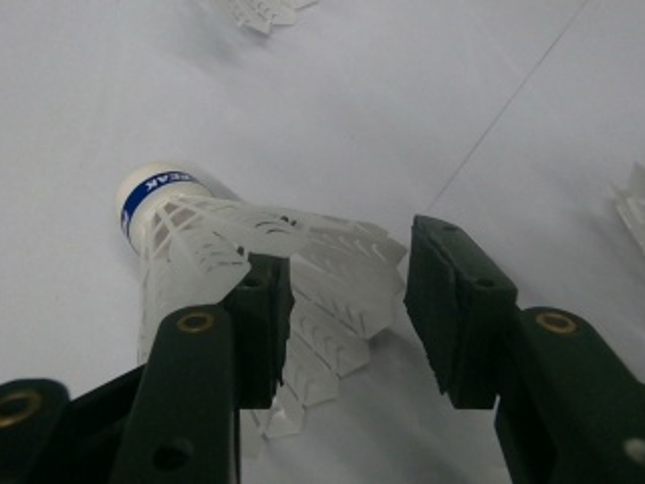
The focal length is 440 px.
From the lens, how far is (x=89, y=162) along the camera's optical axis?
151 mm

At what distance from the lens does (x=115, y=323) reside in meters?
0.129

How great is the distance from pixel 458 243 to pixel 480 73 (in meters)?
0.081

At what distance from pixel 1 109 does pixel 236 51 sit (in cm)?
9.5

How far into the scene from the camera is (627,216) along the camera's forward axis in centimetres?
10.8

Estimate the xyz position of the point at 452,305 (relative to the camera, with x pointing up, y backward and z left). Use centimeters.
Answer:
(-1.1, -7.7, -2.3)

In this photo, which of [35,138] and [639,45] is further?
[35,138]

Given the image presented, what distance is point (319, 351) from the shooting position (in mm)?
118

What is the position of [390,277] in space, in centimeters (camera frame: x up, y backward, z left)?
(-0.8, -9.9, -1.5)

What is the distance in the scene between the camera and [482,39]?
0.482ft

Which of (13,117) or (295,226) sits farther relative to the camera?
(13,117)

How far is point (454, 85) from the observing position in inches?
5.59

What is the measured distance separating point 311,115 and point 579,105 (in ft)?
0.271

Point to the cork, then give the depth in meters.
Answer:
(154, 190), 0.113 meters

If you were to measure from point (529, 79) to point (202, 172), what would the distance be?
0.109m

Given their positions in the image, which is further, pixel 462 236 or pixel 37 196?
pixel 37 196

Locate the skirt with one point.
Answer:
(333, 265)

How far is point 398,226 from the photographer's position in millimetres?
127

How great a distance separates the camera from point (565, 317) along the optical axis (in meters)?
0.072
